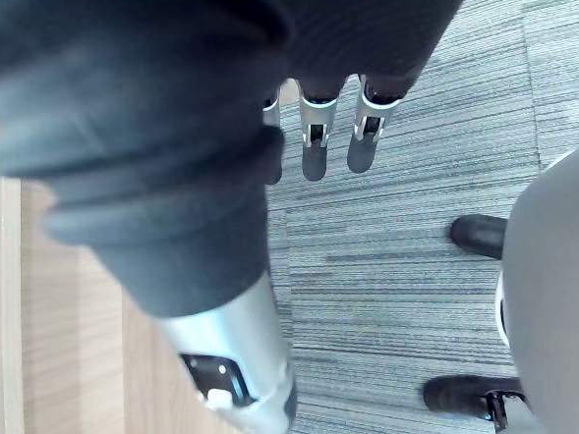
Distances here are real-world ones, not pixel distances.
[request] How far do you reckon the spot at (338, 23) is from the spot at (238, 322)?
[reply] I get 0.059m.
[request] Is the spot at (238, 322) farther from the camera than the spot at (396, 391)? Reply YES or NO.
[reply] NO
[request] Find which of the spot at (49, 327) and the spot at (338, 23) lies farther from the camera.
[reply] The spot at (49, 327) is further.
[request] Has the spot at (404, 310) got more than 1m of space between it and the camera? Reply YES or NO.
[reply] NO
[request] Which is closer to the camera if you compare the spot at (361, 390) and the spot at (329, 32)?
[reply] The spot at (329, 32) is nearer the lens.
